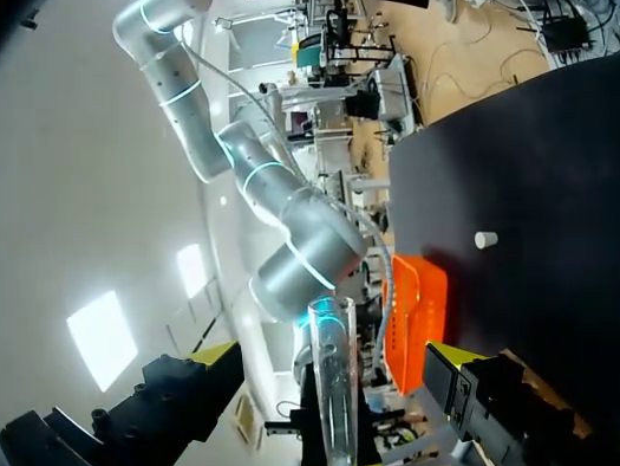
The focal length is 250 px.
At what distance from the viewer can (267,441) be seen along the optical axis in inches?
150.33

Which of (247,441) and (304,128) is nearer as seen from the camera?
(247,441)

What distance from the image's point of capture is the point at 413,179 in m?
0.51

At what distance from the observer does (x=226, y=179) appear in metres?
4.63

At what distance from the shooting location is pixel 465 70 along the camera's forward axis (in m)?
1.03

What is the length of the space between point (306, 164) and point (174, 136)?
9.099ft

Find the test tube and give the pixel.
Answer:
[334,407]

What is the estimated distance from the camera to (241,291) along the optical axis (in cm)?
465.2

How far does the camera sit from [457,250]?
0.36 metres

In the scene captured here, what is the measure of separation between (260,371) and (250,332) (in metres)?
0.90

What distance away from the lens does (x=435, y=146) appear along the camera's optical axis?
0.39m

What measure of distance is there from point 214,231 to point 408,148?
372.4 centimetres

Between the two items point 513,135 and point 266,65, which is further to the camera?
point 266,65

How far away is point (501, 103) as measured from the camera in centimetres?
20.1

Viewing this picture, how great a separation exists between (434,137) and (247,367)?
4598 mm

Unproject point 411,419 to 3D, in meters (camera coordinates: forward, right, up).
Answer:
(1.841, 0.985, -1.848)

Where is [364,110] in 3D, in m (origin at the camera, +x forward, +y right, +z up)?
(1.973, 0.451, 1.078)

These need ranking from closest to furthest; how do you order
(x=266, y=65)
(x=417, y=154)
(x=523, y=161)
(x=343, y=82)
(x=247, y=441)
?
(x=523, y=161) → (x=417, y=154) → (x=343, y=82) → (x=247, y=441) → (x=266, y=65)
